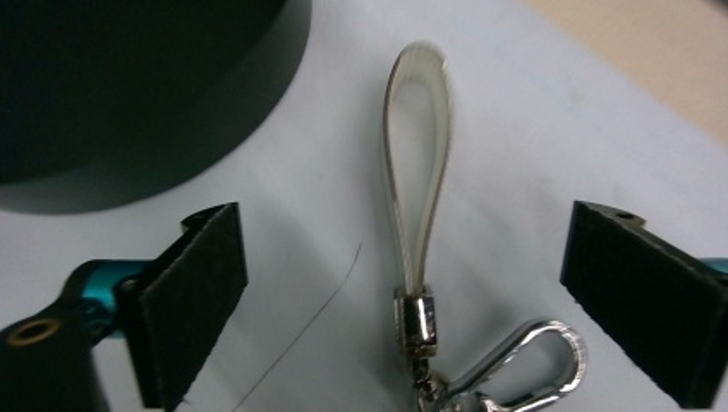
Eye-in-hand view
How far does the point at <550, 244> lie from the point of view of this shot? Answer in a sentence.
Seen from the camera, the point at <550, 244> lies at a depth of 114 millimeters.
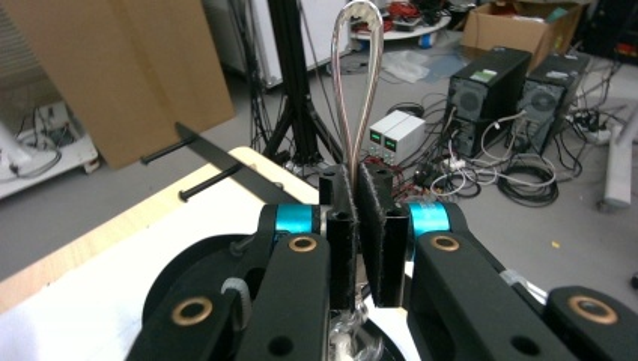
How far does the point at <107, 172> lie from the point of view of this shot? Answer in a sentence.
Seen from the camera, the point at <107, 172> lies at a depth of 1690 millimeters.
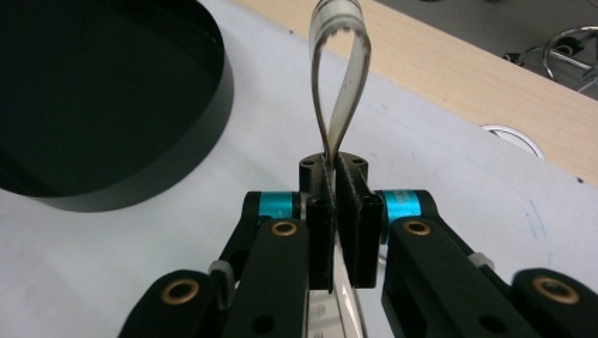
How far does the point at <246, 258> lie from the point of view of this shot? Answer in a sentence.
Seen from the camera, the point at <246, 258> lies at a depth of 72 millimeters.
